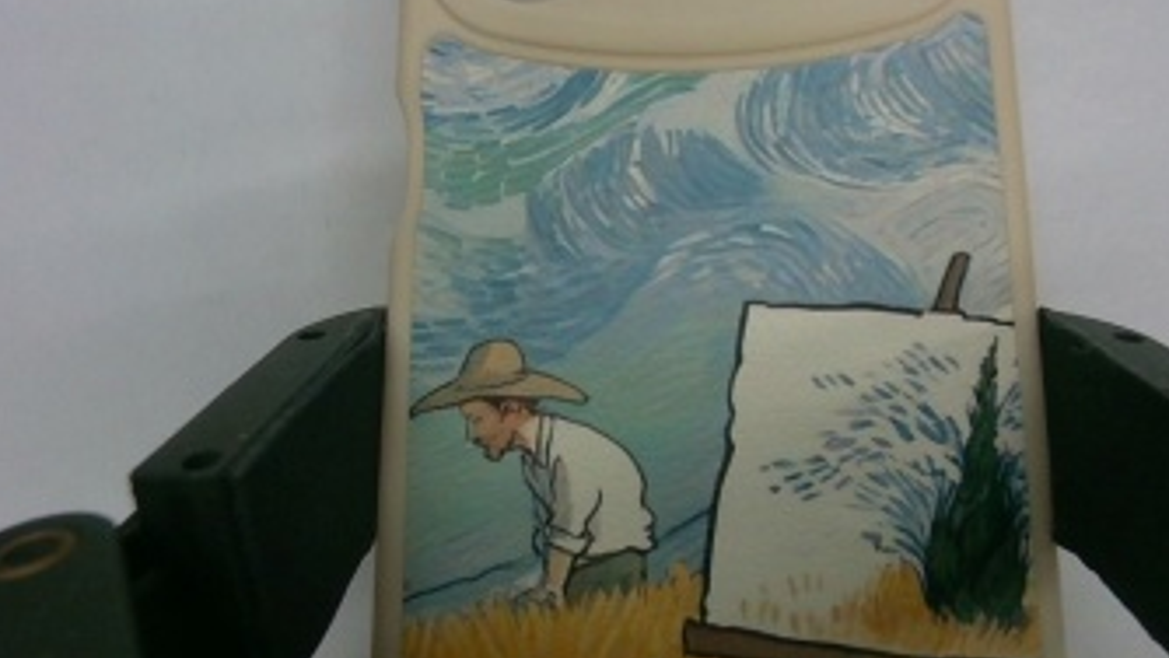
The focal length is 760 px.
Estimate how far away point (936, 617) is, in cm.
7.6
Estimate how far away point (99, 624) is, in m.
0.05
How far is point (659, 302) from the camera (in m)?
0.08
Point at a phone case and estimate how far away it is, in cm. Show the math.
Location: (712, 463)
Opposite edges: (393, 294), (1030, 294)
Apparent span = 1030 - 393 = 637 px
Real span ≈ 6.9 cm
Distance from the camera = focal length · real span / apparent span = 760 · 6.9 / 637 = 8.2 cm
